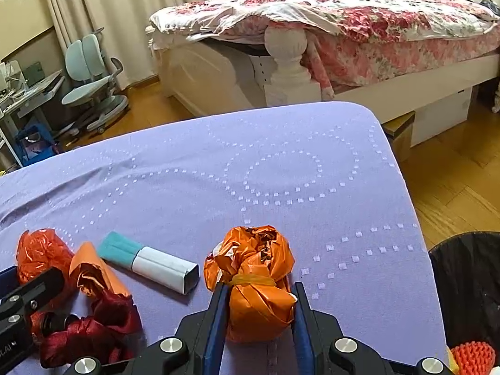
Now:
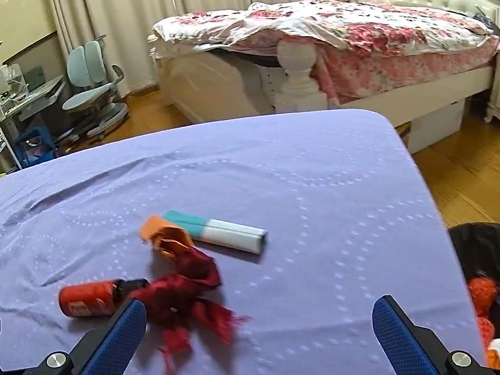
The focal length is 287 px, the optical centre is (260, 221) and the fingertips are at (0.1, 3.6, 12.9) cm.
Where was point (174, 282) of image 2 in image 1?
[87, 329]
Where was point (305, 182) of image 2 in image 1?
[258, 199]
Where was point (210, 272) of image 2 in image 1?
[128, 317]
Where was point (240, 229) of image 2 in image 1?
[169, 264]
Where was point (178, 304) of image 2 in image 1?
[93, 352]
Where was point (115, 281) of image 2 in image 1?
[48, 314]
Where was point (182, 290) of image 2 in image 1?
[95, 338]
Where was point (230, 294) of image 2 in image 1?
[150, 342]
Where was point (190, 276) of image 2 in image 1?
[105, 321]
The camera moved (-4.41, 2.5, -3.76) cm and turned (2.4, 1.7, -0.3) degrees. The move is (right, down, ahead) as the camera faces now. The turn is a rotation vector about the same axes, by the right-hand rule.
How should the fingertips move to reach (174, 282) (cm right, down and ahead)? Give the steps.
Match in image 1: (87, 329)
Lens distortion: too large to triangulate
Depth ≈ 15.2 cm
Right of the camera ≈ -4.8 cm
Down from the camera ≈ 3.4 cm
Offset = (right, down, depth) - fingertips = (-4.8, 3.4, 15.2) - (0.1, 3.6, 12.9) = (-4.9, -0.2, 2.3) cm
Would the fingertips close on that exact spot? no
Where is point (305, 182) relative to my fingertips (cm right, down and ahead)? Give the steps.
Match in image 1: (258, 199)
Lens distortion: small
With the camera's turn undone = (258, 199) rotated by (-2.4, -1.7, 0.3) degrees = (250, 211)
Shift in x = 250 - 305 = -55 px
Pixels from centre = 250 - 260 = -10 px
Depth = (focal length × move right - pixels from centre × move ahead) / shift = (287 × (-4.41) - (-10) × (-3.76)) / (-55) = (-1265.67 - 37.6) / (-55) = -1303.27 / (-55) = 23.7 cm
Right of the camera = (x - centre x) × depth / focal length = (305 - 260) × 23.7 / 287 = 3.7 cm
Down from the camera = (y - centre y) × depth / focal length = (182 - 221) × 23.7 / 287 = -3.2 cm
Offset = (right, down, depth) - fingertips = (3.7, -3.2, 23.7) - (0.1, 3.6, 12.9) = (3.6, -6.8, 10.8) cm
Would the fingertips close on that exact spot? no
